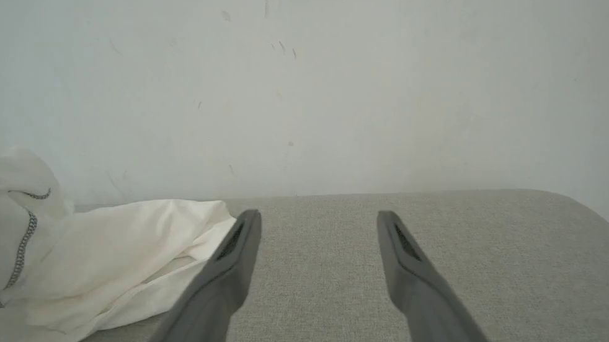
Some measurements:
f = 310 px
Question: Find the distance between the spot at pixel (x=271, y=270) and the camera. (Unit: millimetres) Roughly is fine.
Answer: 313

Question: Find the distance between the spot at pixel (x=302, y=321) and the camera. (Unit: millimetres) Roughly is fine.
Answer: 255

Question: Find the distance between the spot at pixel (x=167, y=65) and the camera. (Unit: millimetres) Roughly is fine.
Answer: 527

